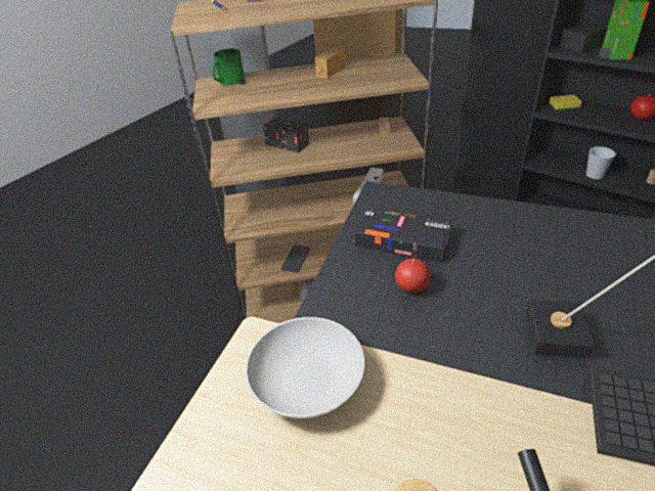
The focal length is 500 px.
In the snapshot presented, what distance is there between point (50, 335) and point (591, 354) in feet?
6.42

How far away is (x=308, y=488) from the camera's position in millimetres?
640

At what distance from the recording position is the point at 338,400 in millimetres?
716

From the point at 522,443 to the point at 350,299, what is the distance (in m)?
0.36

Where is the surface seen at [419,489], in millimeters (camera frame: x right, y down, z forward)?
(99, 263, 535)

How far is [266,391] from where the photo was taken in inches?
29.11

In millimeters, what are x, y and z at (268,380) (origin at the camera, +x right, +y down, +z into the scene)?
(-90, 206, 759)

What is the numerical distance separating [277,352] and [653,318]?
0.62m

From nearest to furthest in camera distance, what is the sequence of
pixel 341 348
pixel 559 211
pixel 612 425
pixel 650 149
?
pixel 612 425
pixel 341 348
pixel 559 211
pixel 650 149

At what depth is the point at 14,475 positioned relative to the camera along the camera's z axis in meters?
1.55

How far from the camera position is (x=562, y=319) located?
0.78 meters

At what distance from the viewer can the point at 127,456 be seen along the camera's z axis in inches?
61.76

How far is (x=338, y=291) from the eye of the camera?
2.996 ft

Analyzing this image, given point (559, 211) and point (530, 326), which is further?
point (559, 211)

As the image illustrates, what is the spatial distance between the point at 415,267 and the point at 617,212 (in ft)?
4.93

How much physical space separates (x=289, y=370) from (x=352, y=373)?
103mm

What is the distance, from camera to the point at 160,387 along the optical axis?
176.1 centimetres

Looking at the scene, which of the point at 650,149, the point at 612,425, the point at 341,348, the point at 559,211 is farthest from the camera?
the point at 650,149

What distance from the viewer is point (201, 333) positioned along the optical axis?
193.9 cm

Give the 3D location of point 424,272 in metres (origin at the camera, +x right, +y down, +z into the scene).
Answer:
(0.169, 0.047, 0.865)

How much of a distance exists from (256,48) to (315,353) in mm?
1344

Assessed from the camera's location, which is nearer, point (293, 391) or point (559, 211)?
point (293, 391)

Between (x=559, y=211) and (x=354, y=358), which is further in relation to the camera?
(x=559, y=211)
